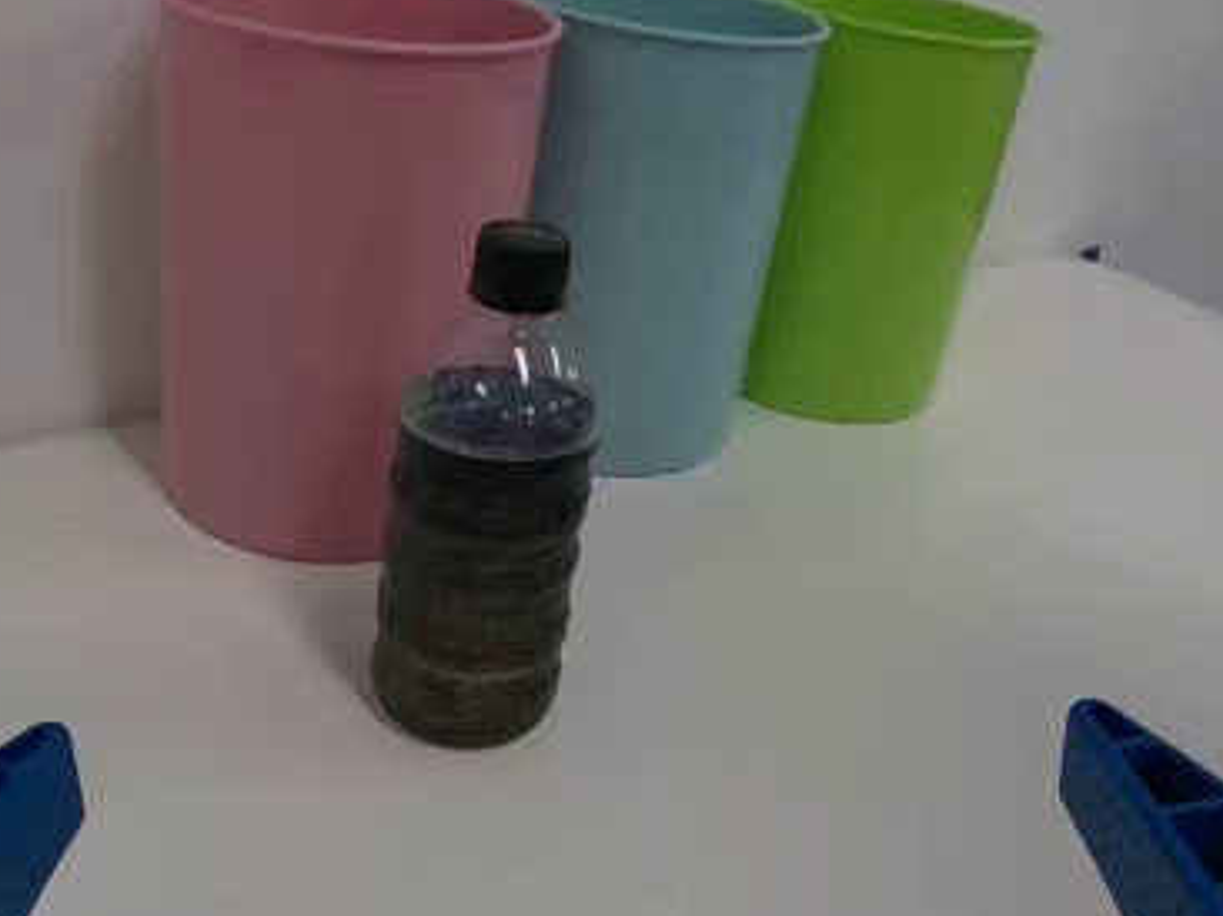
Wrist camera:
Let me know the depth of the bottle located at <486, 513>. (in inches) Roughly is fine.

17 inches

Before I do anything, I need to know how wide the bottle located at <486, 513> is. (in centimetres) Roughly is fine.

7 centimetres

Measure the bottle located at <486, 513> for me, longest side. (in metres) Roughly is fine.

0.19 metres

